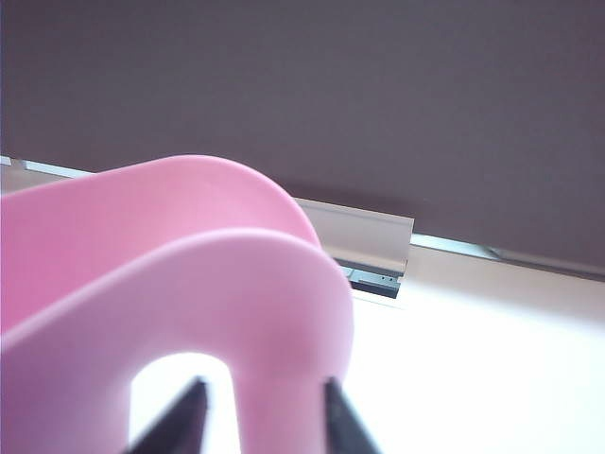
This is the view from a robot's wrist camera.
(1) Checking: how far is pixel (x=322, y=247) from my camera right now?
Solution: 573 mm
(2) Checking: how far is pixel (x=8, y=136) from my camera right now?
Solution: 738 mm
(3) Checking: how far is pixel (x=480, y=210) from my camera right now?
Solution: 524 mm
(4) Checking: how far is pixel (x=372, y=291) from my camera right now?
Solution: 473 mm
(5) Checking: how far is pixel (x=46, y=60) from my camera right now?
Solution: 641 mm
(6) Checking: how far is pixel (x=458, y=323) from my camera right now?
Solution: 427 mm
